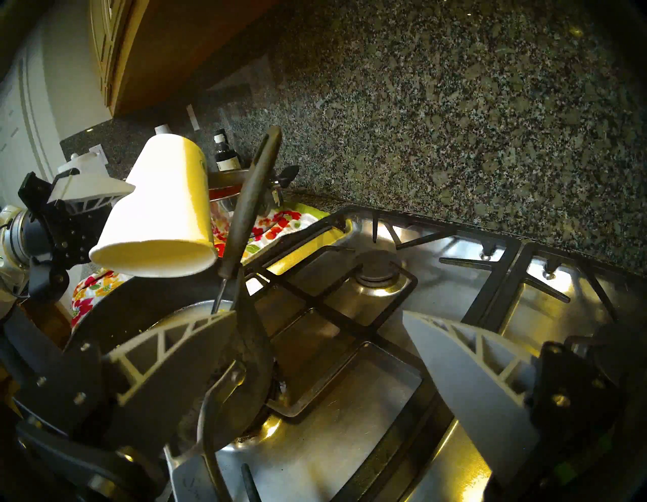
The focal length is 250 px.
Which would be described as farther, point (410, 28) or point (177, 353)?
point (410, 28)

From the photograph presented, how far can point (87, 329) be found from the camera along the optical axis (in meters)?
0.172

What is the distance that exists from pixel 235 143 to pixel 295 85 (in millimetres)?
411

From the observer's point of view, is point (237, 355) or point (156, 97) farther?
point (156, 97)

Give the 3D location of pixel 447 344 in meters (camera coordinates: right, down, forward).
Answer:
(0.042, 0.031, 0.076)

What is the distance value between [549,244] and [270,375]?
0.420m

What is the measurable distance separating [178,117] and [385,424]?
1466 mm

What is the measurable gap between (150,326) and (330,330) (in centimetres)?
18.7

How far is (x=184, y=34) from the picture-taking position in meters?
0.466

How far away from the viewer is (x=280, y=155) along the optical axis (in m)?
0.693

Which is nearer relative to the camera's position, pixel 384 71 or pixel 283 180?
pixel 384 71

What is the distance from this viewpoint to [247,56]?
583mm

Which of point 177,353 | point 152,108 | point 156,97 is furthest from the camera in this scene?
point 152,108

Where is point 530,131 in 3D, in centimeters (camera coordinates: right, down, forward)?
(27.9, -15.5, 27.1)

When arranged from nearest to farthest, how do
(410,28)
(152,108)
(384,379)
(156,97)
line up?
(384,379) → (410,28) → (156,97) → (152,108)

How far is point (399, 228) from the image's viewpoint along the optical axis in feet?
1.299

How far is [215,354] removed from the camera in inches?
3.43

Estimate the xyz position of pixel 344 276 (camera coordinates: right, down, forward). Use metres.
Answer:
(0.032, 0.035, 0.313)

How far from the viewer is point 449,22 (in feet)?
0.874

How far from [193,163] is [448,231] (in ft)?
1.110

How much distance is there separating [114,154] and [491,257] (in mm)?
1690

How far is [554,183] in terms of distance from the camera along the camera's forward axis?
27.8 centimetres

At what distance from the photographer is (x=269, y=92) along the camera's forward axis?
596 mm
